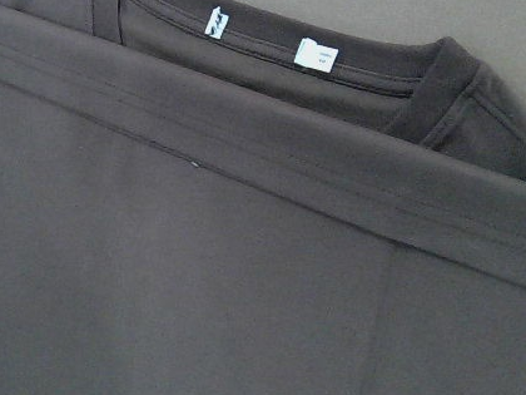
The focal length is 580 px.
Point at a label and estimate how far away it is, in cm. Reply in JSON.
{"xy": [318, 57], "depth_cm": 27.5}
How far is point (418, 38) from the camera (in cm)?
27.2
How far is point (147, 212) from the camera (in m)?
0.308
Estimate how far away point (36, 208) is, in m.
0.334
